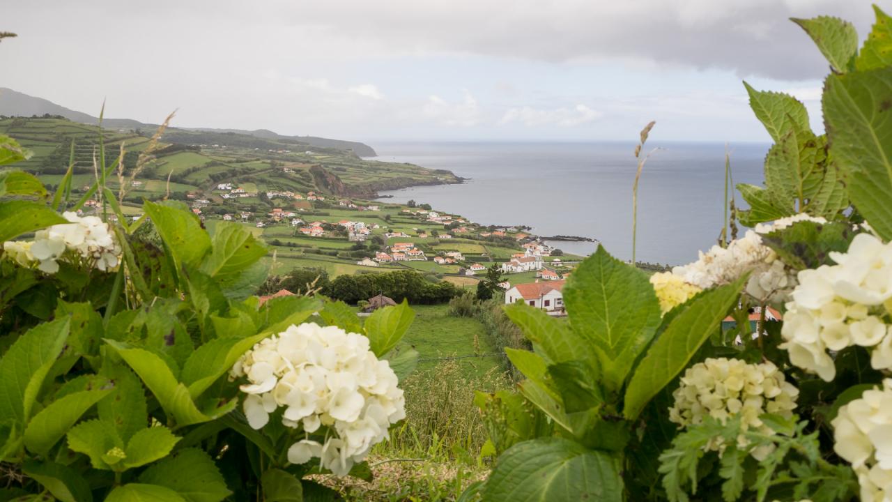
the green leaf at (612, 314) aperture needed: 9.1 centimetres
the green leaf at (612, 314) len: 14.6 centimetres
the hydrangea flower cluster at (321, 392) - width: 16.4 centimetres
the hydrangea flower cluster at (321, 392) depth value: 82.2 centimetres
